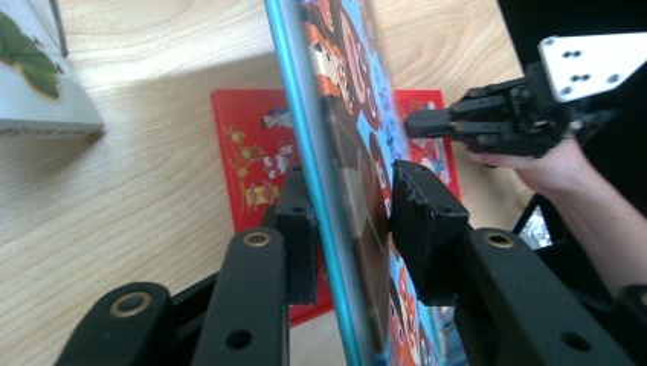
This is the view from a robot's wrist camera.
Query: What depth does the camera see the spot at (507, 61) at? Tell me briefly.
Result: Around 464 millimeters.
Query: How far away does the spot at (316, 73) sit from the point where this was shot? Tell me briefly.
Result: Roughly 86 millimeters.
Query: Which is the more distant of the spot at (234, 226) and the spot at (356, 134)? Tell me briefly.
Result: Probably the spot at (234, 226).
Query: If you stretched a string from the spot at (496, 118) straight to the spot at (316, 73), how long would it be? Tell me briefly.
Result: Estimated: 276 millimeters.
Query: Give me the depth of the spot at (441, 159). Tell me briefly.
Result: Approximately 346 millimeters.
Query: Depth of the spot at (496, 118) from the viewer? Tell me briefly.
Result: Estimated at 306 millimeters.
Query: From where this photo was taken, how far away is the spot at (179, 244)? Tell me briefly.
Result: It's about 214 millimeters away.
